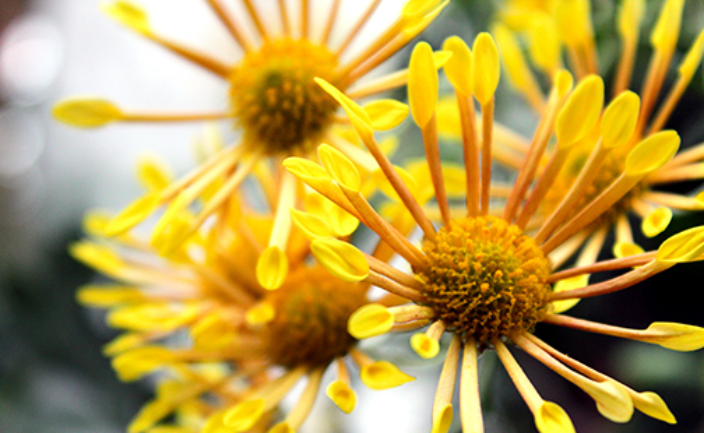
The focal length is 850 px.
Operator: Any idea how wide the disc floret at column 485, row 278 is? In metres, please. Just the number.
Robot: 0.018
